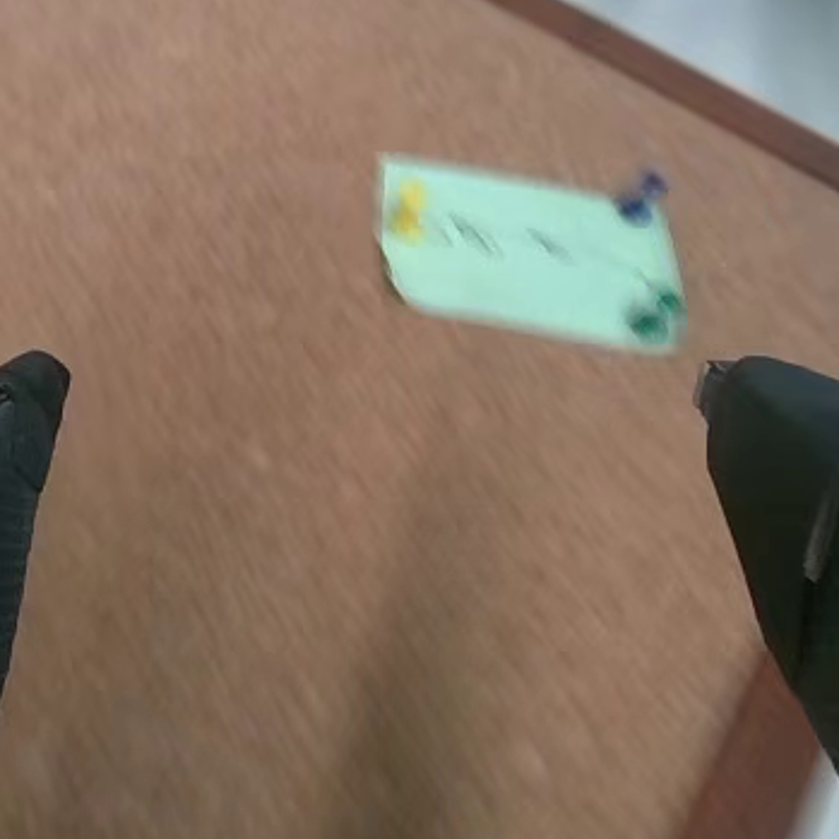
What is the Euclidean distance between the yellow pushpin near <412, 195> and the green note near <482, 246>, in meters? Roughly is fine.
0.02 meters
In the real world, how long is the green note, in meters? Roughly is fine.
0.08 meters
